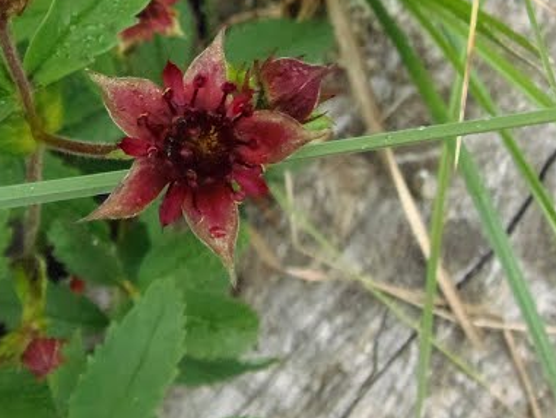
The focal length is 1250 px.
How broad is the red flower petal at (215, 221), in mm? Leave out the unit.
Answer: 7
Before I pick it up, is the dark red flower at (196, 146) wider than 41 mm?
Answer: no
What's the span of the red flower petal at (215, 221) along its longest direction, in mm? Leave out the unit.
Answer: 12
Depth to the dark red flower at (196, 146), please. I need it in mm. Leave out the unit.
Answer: 164
